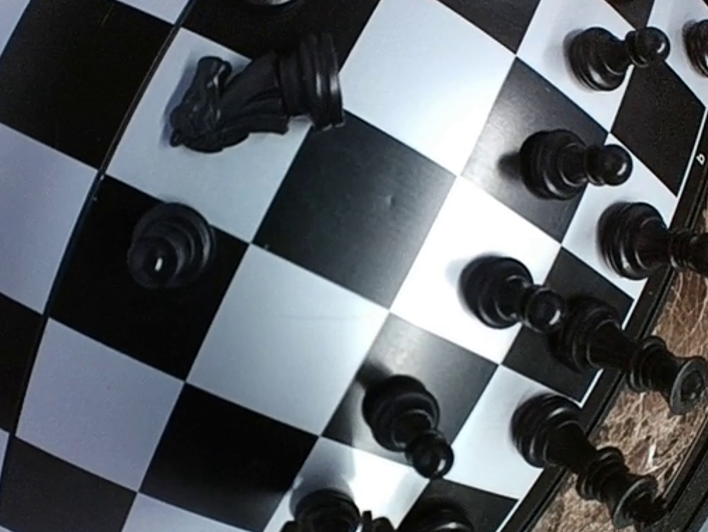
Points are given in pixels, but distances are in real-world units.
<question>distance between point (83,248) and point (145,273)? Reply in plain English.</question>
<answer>Roughly 1.9 cm.</answer>
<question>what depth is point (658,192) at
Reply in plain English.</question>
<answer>About 11.2 cm from the camera.</answer>
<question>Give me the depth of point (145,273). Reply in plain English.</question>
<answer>Point (145,273) sits about 7.6 cm away.</answer>
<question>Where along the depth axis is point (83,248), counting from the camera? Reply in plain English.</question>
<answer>Its depth is about 8.3 cm.</answer>
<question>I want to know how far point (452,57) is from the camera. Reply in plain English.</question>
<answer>Approximately 9.4 cm.</answer>
